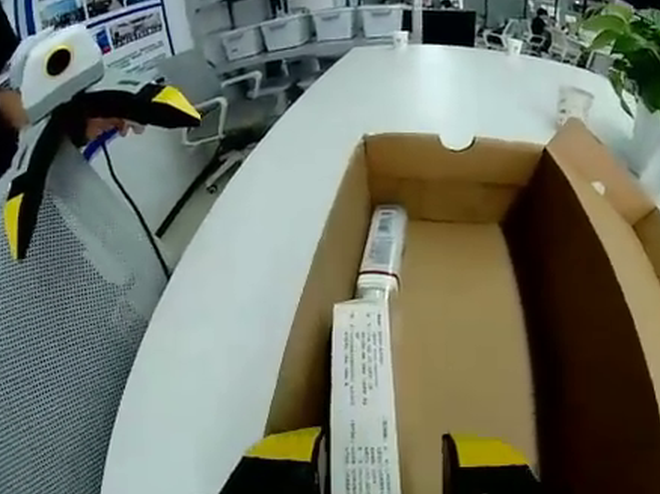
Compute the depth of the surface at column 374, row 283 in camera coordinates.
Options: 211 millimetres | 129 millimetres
211 millimetres

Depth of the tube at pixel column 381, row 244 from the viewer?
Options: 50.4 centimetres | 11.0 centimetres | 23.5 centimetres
23.5 centimetres

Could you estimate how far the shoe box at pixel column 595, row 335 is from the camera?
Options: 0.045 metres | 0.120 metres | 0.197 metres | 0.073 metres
0.120 metres

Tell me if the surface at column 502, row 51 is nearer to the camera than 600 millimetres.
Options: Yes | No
No

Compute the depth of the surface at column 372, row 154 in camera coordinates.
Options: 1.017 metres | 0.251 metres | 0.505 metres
0.251 metres

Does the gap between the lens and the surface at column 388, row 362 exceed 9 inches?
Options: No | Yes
No

